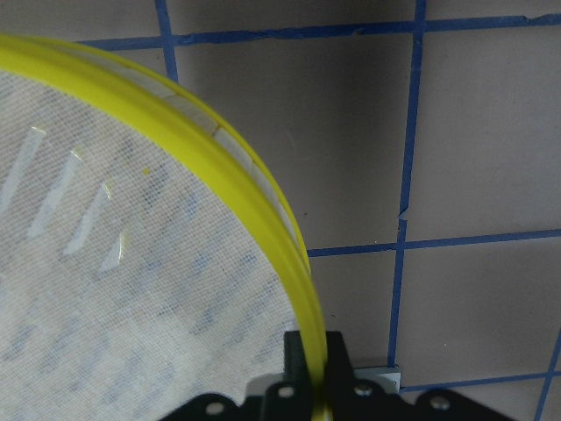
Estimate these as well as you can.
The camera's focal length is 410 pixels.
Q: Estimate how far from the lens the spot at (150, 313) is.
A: Maybe 157 mm.
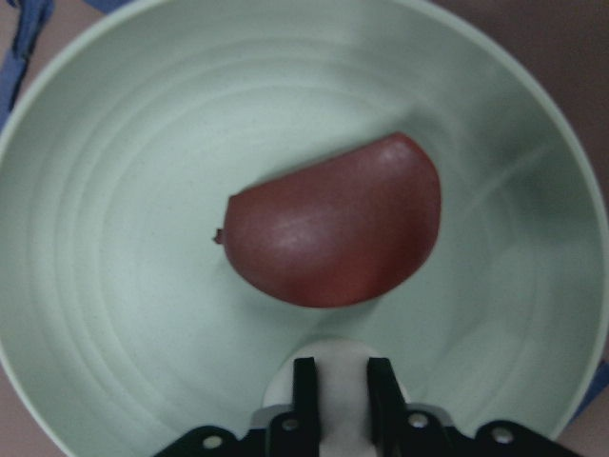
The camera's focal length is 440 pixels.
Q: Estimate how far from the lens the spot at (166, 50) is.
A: Maybe 126 mm.
